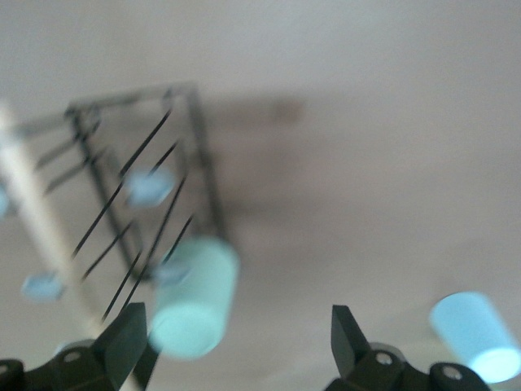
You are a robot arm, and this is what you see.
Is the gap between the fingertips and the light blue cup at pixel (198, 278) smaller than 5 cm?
no

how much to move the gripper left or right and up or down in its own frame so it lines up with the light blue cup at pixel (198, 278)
left: 4.3 cm and down: 2.2 cm

